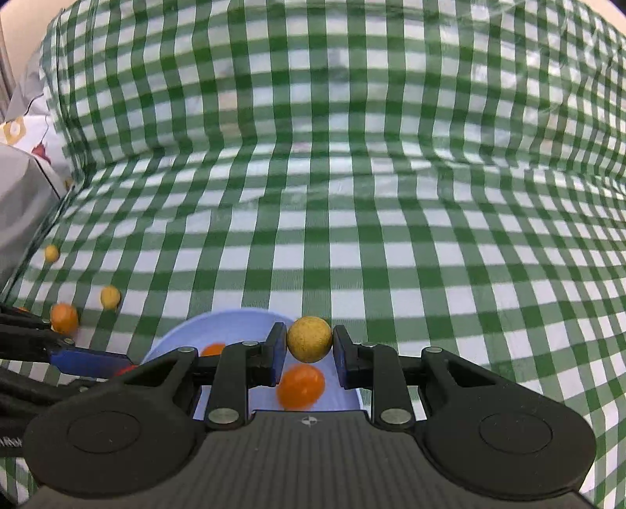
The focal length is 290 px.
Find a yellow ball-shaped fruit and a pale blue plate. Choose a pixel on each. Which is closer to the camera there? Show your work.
Yellow ball-shaped fruit: at (309, 336), depth ~ 13.3 cm
Pale blue plate: at (246, 324), depth ~ 25.9 cm
Compare the depths: 13.3 < 25.9
Closer to the camera: yellow ball-shaped fruit
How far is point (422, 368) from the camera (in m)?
0.088
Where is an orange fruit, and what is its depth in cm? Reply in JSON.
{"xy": [301, 387], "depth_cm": 20.8}
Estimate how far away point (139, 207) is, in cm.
40.0
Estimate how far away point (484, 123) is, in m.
0.419
